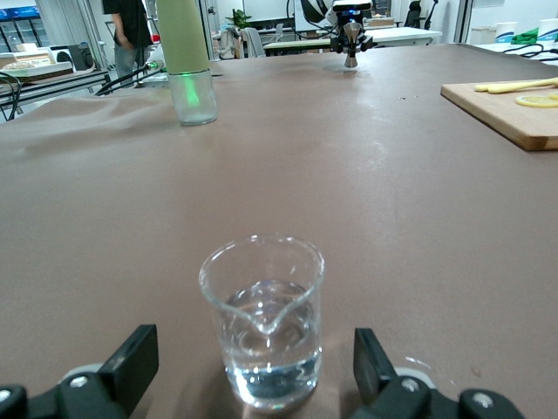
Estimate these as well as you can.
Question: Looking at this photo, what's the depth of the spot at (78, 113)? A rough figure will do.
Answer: 74 centimeters

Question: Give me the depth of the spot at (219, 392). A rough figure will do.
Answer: 15 centimeters

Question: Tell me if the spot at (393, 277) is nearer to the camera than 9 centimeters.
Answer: no

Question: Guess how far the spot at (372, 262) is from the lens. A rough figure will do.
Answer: 22 centimeters

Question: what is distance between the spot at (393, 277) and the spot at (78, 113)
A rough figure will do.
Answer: 79 centimeters

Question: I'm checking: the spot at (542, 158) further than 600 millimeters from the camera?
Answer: no

